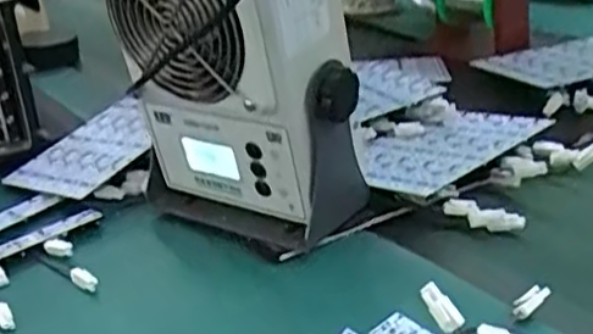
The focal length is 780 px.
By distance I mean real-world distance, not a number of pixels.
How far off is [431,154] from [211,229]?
20.4 cm

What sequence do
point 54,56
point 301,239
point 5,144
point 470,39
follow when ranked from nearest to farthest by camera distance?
point 301,239
point 5,144
point 470,39
point 54,56

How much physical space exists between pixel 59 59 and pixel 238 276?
2.459ft

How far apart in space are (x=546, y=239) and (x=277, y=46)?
0.852 feet

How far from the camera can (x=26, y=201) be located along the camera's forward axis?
2.222 feet

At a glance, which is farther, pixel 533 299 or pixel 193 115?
pixel 193 115

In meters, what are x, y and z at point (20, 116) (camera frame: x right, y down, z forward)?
(-0.272, -0.050, 0.760)

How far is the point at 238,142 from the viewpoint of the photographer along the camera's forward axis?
577 millimetres

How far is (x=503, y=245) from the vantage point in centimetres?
59.7

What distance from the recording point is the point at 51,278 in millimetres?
570

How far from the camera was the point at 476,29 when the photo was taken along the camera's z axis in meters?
0.991

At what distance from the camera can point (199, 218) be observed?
633mm

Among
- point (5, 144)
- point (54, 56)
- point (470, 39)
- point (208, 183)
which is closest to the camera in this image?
point (208, 183)

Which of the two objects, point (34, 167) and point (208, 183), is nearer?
point (208, 183)

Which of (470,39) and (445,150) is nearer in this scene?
(445,150)

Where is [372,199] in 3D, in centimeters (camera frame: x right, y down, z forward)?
(6.1, 2.6, 63.0)

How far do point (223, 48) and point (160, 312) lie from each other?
207mm

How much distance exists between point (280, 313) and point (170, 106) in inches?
7.08

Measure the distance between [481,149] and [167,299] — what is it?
299mm

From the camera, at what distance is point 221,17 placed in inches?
18.37

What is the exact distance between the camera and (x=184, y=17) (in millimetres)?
519

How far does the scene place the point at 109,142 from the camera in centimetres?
74.3

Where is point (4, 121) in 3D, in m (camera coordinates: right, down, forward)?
(-0.291, -0.046, 0.768)
